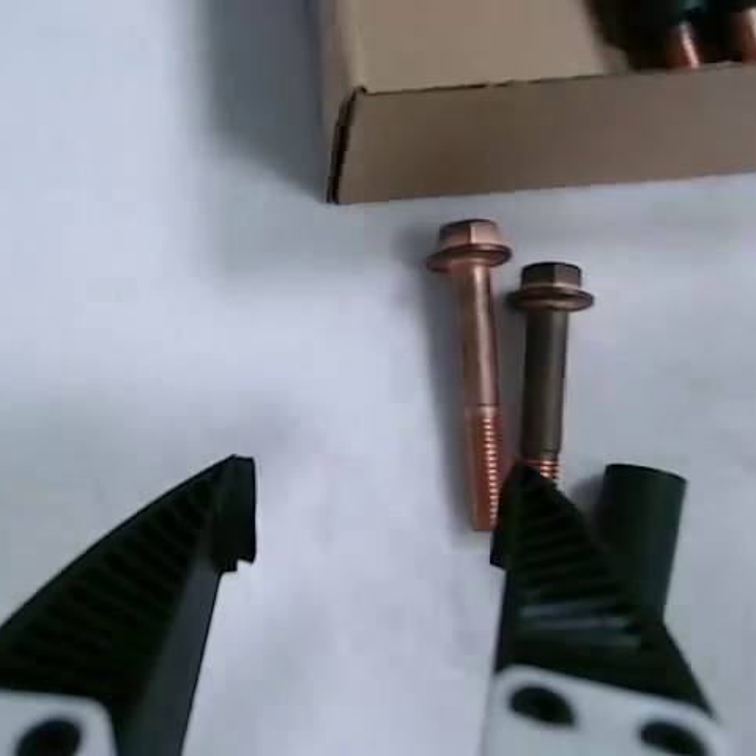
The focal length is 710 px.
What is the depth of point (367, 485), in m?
0.182
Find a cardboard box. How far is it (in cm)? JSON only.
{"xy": [454, 95], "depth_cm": 15.1}
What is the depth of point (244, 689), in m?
0.172
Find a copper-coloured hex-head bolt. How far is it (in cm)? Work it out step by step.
Position in the image: (548, 292)
Edge pixels: (521, 446), (558, 263)
Size in the image = sqrt((558 - 521)**2 + (446 - 263)**2) = 187 px
Actual size ~ 4.7 cm
Distance = focal length * actual size / size in the image = 710 * 4.7 / 187 = 17.8 cm
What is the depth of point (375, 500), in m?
0.182
